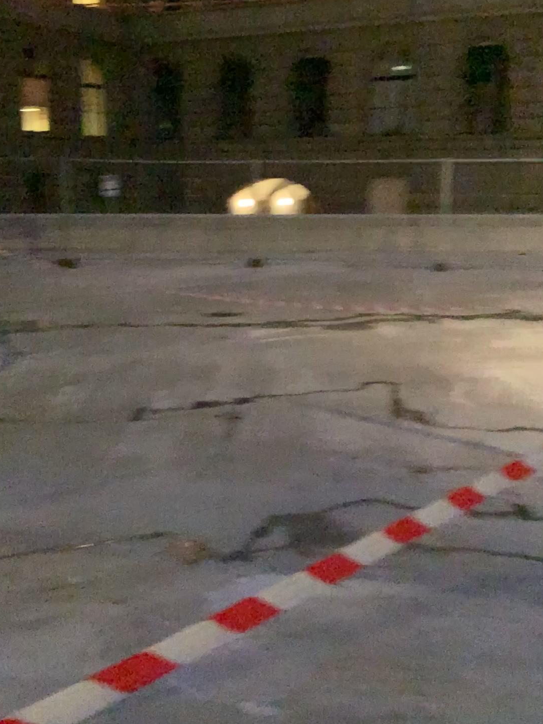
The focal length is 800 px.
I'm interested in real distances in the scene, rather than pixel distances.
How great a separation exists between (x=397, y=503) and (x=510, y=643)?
1.36 metres

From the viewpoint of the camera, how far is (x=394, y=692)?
254 cm

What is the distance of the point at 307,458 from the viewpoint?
4727mm

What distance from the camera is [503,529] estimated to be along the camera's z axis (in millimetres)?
3655

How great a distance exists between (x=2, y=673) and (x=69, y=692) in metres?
1.88

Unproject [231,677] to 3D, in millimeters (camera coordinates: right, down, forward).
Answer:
(-134, 1064, 2670)

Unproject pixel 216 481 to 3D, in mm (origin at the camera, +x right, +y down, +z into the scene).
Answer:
(-302, 659, 4404)

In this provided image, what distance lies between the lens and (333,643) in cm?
282

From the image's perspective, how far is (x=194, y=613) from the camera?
3.05m

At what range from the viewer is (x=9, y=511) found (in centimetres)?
406

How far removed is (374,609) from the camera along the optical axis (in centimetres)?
303

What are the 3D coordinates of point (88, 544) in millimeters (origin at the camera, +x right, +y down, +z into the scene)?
(-839, 842, 3659)

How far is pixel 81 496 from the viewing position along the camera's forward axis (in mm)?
4244

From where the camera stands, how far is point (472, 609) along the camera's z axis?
3022 mm
